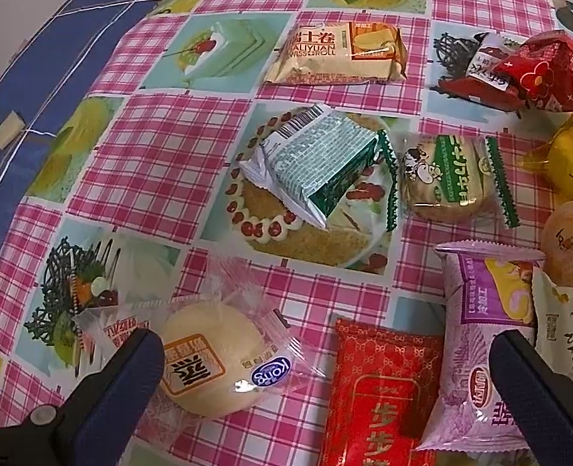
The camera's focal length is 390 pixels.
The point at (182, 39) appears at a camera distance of 13.4 in.
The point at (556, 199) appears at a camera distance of 7.8 in.
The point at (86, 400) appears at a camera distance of 2.9 in.
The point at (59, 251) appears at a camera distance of 10.1 in.
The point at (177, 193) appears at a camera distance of 10.1 in.
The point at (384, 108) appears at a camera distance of 10.0 in.
